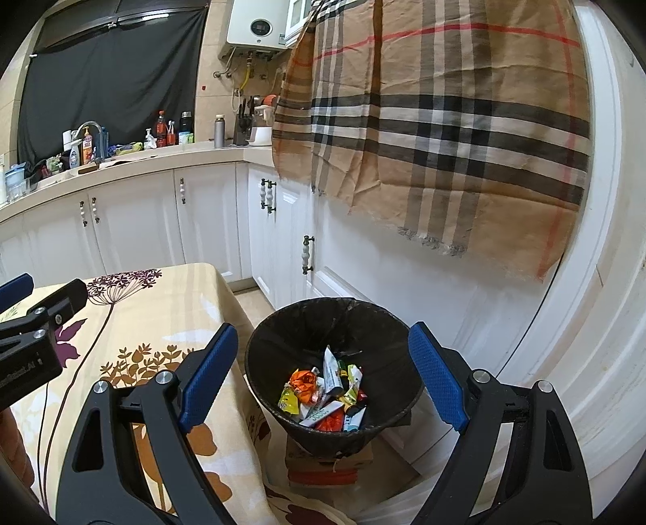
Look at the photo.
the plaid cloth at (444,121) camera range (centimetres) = 24.8
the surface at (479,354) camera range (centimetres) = 32.1
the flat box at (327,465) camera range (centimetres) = 38.6
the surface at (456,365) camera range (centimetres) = 7.6
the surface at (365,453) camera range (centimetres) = 40.3
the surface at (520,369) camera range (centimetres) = 25.6
